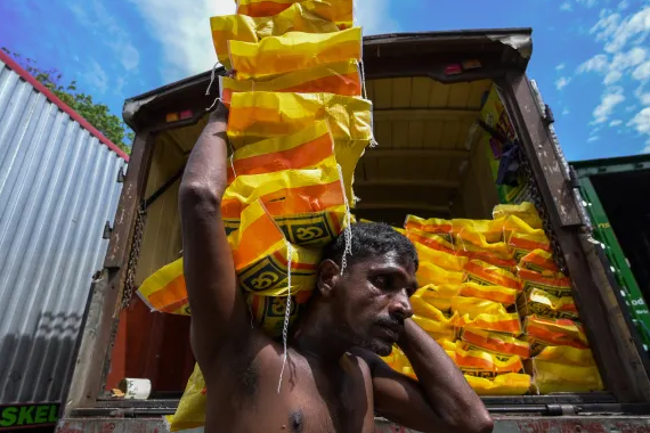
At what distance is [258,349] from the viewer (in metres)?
1.27

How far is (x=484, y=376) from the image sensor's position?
9.56ft

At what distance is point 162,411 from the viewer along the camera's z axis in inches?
106

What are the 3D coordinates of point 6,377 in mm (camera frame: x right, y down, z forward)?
(-2981, 1498, 4229)

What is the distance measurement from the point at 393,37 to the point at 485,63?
2.64ft

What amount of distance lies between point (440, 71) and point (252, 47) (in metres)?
2.46

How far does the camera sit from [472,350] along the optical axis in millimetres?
3062

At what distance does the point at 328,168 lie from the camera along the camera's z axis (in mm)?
1323

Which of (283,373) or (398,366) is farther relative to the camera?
(398,366)

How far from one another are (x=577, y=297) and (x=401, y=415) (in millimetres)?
1832

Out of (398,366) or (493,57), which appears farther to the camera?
(493,57)

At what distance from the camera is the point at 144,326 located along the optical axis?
14.3 feet

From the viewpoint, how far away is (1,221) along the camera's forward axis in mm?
4368

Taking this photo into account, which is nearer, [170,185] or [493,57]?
[493,57]

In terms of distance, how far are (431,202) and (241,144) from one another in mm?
5368

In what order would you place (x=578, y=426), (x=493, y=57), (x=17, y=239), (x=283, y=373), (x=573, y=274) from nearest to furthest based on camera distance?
(x=283, y=373), (x=578, y=426), (x=573, y=274), (x=493, y=57), (x=17, y=239)

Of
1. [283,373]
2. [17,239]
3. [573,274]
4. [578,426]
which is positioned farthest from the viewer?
[17,239]

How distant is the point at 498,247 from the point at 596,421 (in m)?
1.50

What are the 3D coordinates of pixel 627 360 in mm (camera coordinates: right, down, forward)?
(1770, 837, 2538)

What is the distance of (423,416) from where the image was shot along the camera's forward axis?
1.61m

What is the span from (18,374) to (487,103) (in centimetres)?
536

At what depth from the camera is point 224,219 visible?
4.38ft

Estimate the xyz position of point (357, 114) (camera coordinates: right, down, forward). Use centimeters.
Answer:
(12, -36, 150)
